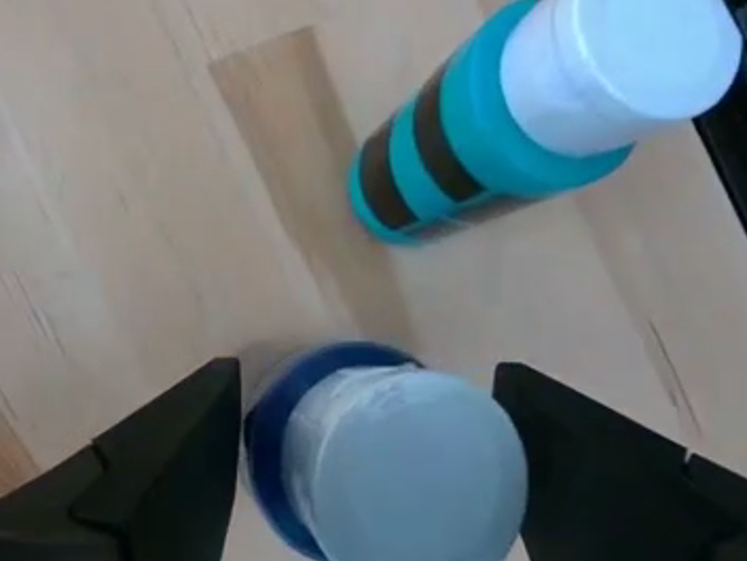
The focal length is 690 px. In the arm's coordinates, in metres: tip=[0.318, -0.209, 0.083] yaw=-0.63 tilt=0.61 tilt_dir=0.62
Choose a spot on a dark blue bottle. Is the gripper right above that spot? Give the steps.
Dark blue bottle: at (390, 481)
Spot straight below the gripper: (372, 404)
Offset right in the picture: about -0.005 m (measured in the arm's xy plane; from this camera angle, the point appears right of the landing spot)
Offset up in the picture: about -0.010 m
Picture right, in the arm's axes = (cos(yaw), sin(yaw)) = (cos(-0.63), sin(-0.63)) = (0.808, -0.589)
Picture up, in the arm's axes = (-sin(yaw), cos(yaw)) = (0.589, 0.808)
Move = offset right * picture right + offset up * picture up = -0.005 * (0.808, -0.589) + (-0.010) * (0.589, 0.808) = (-0.010, -0.005) m
Target = tip + move = (0.318, -0.209) + (-0.010, -0.005) = (0.308, -0.214) m
Length of the move = sqrt((-0.010)^2 + (-0.005)^2) = 0.011 m
Lined up (within 0.02 m)? 0.011 < 0.02, so yes
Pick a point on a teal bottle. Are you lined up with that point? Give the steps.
Teal bottle: at (515, 100)
Spot straight below the gripper: (372, 404)
Offset right in the picture: about 0.020 m
Offset up in the picture: about 0.047 m
Picture right, in the arm's axes = (cos(yaw), sin(yaw)) = (cos(-0.63), sin(-0.63)) = (0.808, -0.589)
Picture up, in the arm's axes = (-sin(yaw), cos(yaw)) = (0.589, 0.808)
Move = offset right * picture right + offset up * picture up = 0.020 * (0.808, -0.589) + 0.047 * (0.589, 0.808) = (0.044, 0.026) m
Target = tip + move = (0.318, -0.209) + (0.044, 0.026) = (0.362, -0.183) m
Length of the move = sqrt(0.044^2 + 0.026^2) = 0.051 m
Lined up (within 0.02 m)? 0.051 >= 0.02, so no
